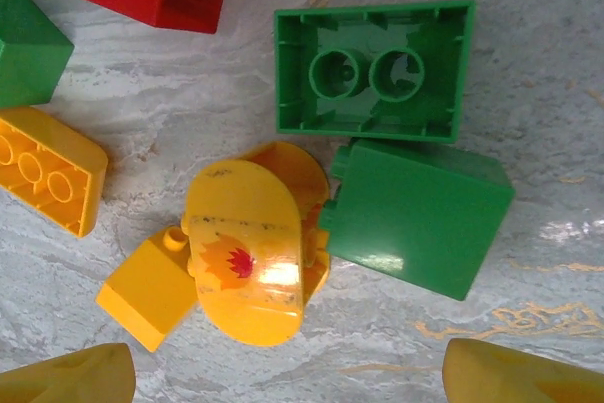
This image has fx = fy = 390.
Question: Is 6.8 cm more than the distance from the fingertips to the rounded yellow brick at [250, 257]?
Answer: Yep.

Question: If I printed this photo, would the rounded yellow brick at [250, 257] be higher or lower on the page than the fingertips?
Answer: Higher.

